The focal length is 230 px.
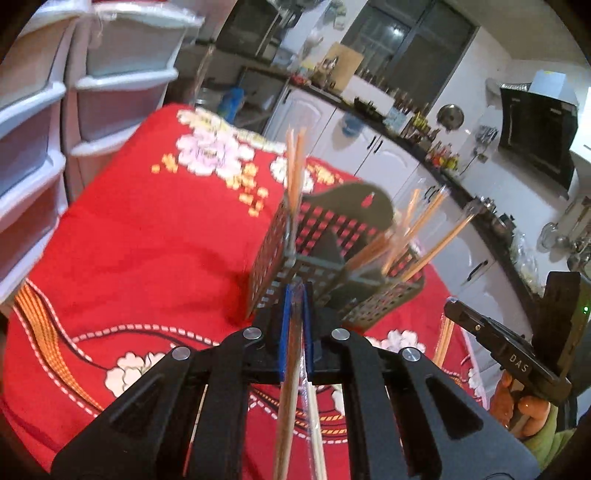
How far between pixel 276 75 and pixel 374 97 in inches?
40.14

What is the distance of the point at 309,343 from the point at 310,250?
19.8 centimetres

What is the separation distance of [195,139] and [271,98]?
142.6 cm

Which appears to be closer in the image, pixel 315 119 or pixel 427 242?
pixel 427 242

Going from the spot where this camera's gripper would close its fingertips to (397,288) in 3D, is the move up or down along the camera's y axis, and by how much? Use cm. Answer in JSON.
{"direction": "down", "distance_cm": 2.2}

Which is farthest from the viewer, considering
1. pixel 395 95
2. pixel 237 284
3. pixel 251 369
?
pixel 395 95

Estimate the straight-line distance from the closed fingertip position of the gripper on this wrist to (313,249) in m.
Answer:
0.13

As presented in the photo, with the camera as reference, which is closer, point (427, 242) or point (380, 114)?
point (427, 242)

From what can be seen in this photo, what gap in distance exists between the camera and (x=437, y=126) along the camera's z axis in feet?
5.97

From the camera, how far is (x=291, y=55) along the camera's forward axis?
4.162 feet

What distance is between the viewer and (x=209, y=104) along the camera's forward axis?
69.6 centimetres

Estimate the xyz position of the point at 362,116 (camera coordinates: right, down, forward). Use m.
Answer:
(0.513, -0.912, 1.521)

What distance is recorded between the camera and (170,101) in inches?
24.12

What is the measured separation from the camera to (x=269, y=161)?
0.48 m

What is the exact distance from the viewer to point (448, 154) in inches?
68.41

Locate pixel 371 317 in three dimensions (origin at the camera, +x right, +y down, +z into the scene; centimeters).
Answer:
(9.9, 10.6, 27.0)

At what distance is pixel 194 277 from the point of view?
0.763ft

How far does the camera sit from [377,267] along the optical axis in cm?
22.5

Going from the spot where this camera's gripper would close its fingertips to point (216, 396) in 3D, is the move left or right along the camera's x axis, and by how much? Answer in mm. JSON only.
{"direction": "left", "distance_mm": 21}

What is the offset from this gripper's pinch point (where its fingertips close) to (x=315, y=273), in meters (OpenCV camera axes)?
(0.018, -0.002, 0.064)

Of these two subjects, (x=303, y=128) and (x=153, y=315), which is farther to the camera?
(x=303, y=128)

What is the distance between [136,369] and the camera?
137 millimetres

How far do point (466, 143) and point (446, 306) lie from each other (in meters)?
2.50

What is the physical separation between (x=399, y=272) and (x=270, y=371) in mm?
243

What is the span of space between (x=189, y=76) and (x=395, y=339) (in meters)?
0.86

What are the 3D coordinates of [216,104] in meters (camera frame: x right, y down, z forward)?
(-0.300, -0.500, 0.729)

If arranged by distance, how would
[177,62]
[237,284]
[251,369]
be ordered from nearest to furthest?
[251,369], [237,284], [177,62]
